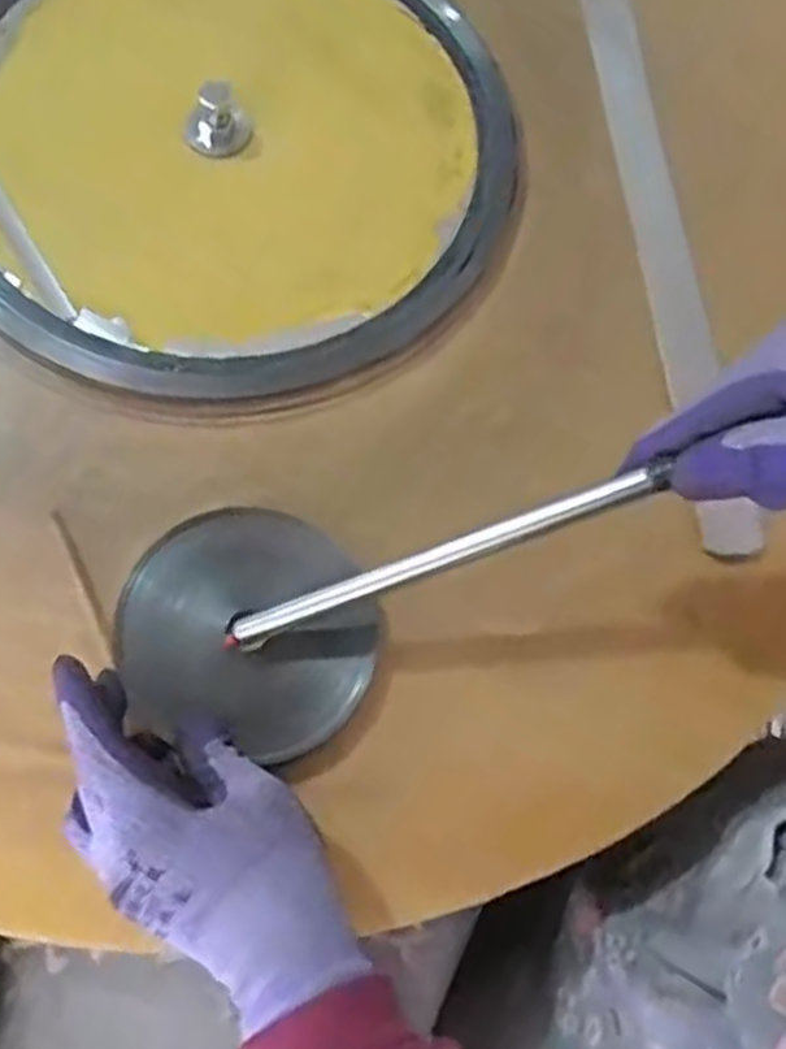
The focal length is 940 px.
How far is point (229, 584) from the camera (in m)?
0.423
